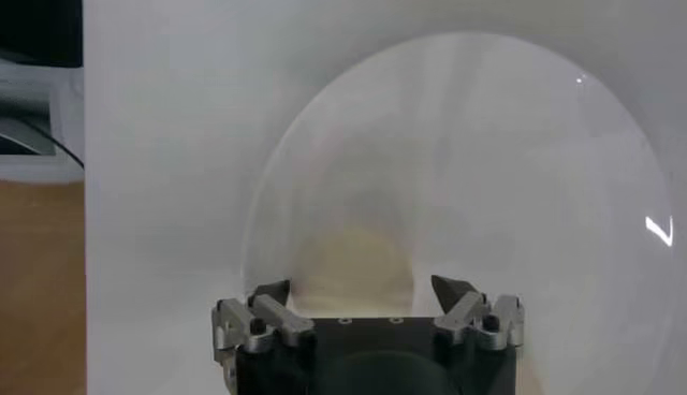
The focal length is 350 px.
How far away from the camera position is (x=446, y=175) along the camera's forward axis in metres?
0.25

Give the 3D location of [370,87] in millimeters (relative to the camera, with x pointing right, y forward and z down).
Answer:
(16, 224, -74)

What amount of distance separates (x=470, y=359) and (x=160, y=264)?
194 mm

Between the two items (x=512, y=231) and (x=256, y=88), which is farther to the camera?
(x=512, y=231)

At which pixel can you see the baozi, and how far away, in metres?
(360, 263), 0.241 metres

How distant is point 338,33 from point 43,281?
40.26 inches

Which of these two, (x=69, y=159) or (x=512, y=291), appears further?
(x=69, y=159)

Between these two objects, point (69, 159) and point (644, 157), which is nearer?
point (644, 157)

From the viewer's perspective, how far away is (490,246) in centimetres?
25.8

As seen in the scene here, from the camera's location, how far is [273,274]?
0.734 feet

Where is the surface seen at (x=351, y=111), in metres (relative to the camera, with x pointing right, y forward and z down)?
(0.003, 0.225, -0.059)

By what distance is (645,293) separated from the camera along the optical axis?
26.5cm

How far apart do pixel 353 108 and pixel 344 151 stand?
28 mm

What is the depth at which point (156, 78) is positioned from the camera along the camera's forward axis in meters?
0.23

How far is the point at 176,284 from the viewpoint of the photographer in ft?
0.76

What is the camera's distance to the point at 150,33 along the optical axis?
0.22m

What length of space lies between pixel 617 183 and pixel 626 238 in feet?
0.14

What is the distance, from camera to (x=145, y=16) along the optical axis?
0.733 ft
